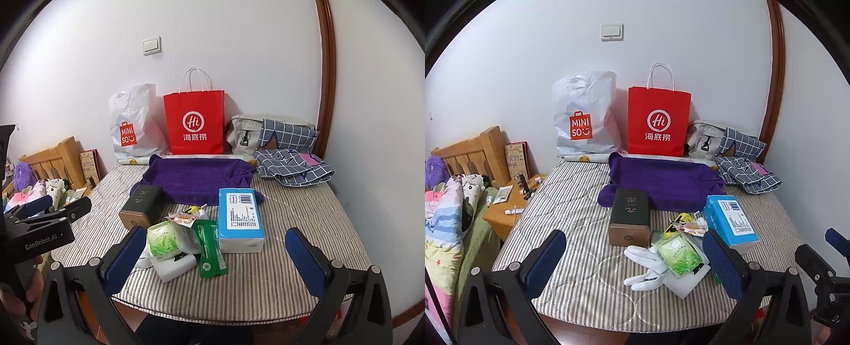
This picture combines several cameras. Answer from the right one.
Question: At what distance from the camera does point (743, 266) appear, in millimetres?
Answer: approx. 63 mm

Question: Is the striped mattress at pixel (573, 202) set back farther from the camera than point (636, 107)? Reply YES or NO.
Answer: NO

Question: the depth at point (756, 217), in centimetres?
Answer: approx. 40.7 cm

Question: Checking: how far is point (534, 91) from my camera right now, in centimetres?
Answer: approx. 56.6 cm

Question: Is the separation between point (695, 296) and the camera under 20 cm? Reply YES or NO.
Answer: NO

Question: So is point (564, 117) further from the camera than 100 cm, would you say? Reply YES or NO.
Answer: NO

